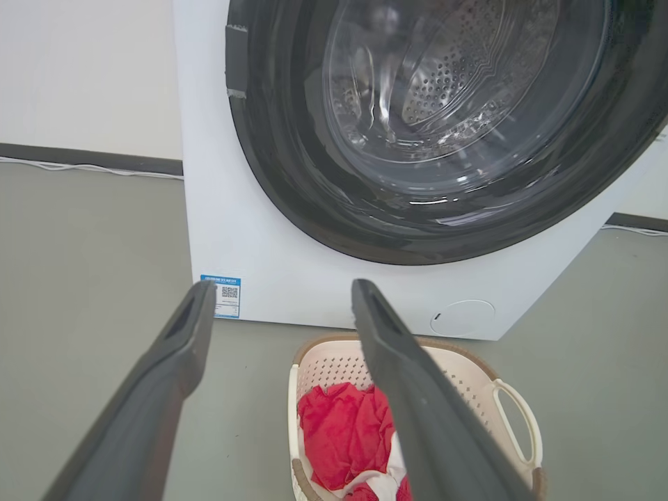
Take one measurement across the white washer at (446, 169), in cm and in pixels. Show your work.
Actual size ≈ 63.8 cm
Edge pixels: (184, 169), (646, 169)
Apparent size = 646 − 184 = 462 px
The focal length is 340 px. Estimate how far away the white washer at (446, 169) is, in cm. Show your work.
Depth = focal length × actual size ÷ apparent size = 340 × 63.8 ÷ 462 = 47.0 cm
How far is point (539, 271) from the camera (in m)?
0.593
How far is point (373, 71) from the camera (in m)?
0.434
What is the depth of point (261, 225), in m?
0.550
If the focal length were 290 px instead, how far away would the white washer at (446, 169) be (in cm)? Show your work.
Depth = focal length × actual size ÷ apparent size = 290 × 63.8 ÷ 462 = 40.0 cm
